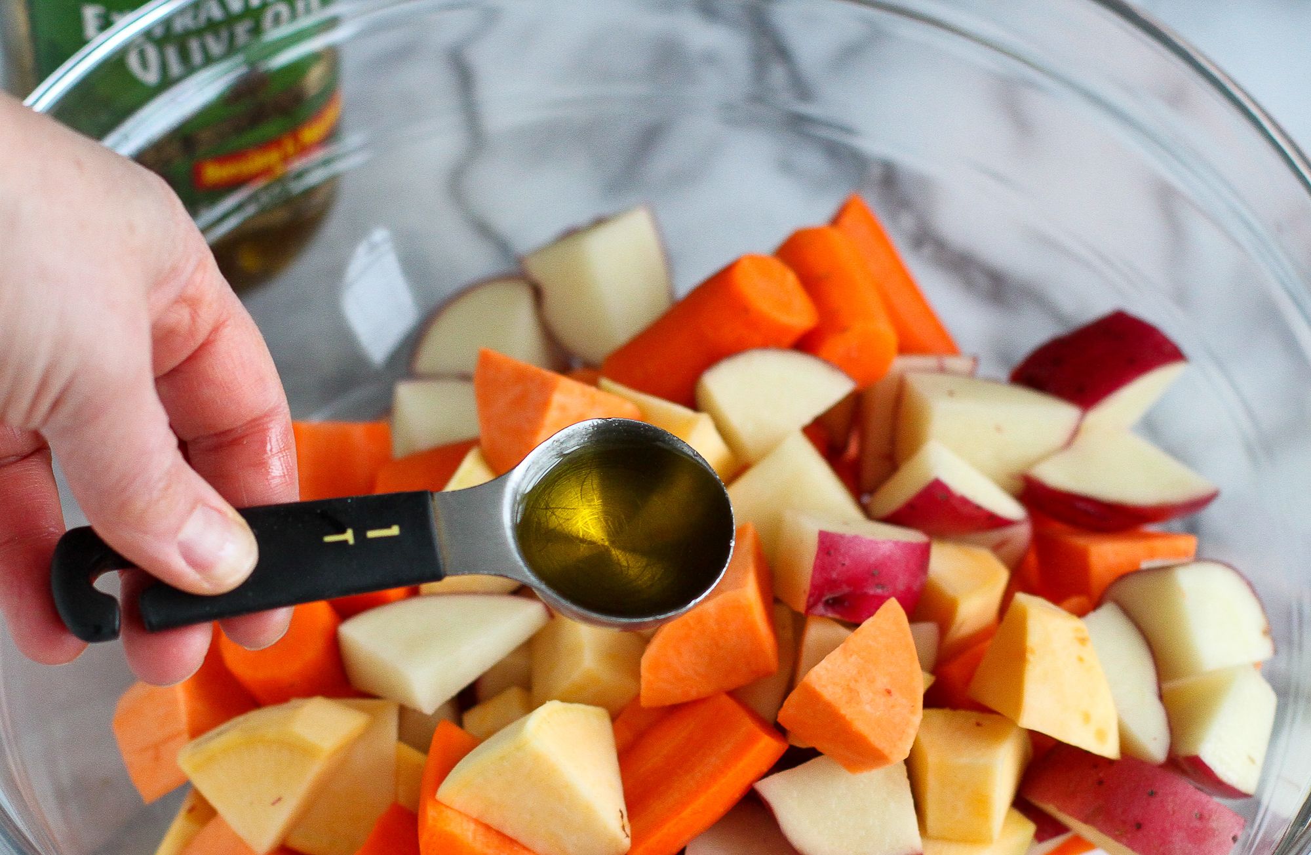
1. Estimate the real-world distance between the yellow potato chunk located at column 1049, row 676 and the black spoon handle located at column 282, row 566.
Measured in 3D, the distance from the yellow potato chunk located at column 1049, row 676 to the black spoon handle located at column 282, row 566 is 15 cm.
2. So how far away from us is the yellow potato chunk located at column 1049, row 676 in this picture?
Seen from the camera, the yellow potato chunk located at column 1049, row 676 lies at a depth of 27 cm.
3. What is the Euclidean distance between the tablespoon measuring spoon located at column 518, row 528 and the red potato piece located at column 1114, row 482?
The Euclidean distance from the tablespoon measuring spoon located at column 518, row 528 to the red potato piece located at column 1114, row 482 measures 16 cm.
4. Can you tell if the red potato piece located at column 1114, row 482 is more than 20 cm away from the camera? Return a boolean.
True
5. Find the distance between the spot at column 1234, row 117 and the carrot chunk located at column 713, row 329.
The Euclidean distance from the spot at column 1234, row 117 to the carrot chunk located at column 713, row 329 measures 14 cm.
6. Say whether the carrot chunk located at column 713, row 329 is located less than 60 cm from the camera that shot this. Return a boolean.
True
